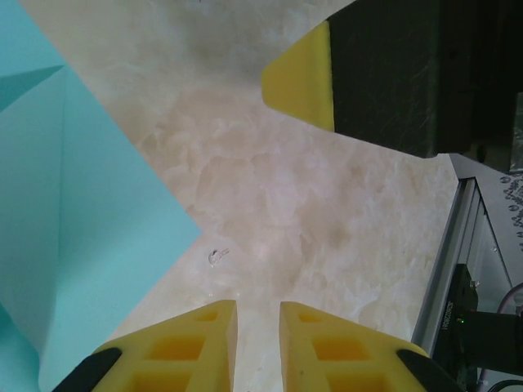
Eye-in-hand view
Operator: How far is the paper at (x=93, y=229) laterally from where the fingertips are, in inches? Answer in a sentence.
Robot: The lateral move that lines the hand up with the paper at (x=93, y=229) is 2.7 inches to the left.
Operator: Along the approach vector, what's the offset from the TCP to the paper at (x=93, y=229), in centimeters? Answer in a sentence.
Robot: Counting only the direction the gripper points, the paper at (x=93, y=229) is ahead of the jaw tips by 4.5 centimeters.
